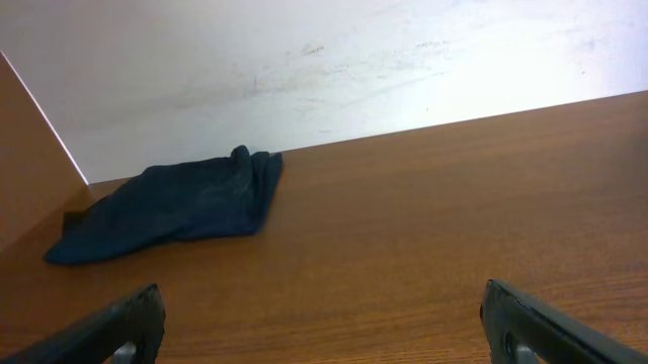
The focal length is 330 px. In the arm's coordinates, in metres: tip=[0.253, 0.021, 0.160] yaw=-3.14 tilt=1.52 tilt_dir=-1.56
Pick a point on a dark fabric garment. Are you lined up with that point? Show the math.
Dark fabric garment: at (196, 200)
Where the gripper would land if it went straight down: below the image
Gap right in the image ≈ -0.214 m
Gap up in the image ≈ 0.331 m
Image right, in the arm's axes = (cos(yaw), sin(yaw)) = (cos(-3.14), sin(-3.14)) = (-1.000, -0.002)
Image up, in the arm's axes = (-sin(yaw), cos(yaw)) = (0.002, -1.000)
Move = gap right × image right + gap up × image up = -0.214 × (-1.000, -0.002) + 0.331 × (0.002, -1.000) = (0.215, -0.331) m
Goal = tip + move = (0.253, 0.021) + (0.215, -0.331) = (0.468, -0.310) m
Distance to move = √(0.215² + (-0.331)²) = 0.395 m
Lined up (within 0.02 m)? 0.395 ≥ 0.02, so no
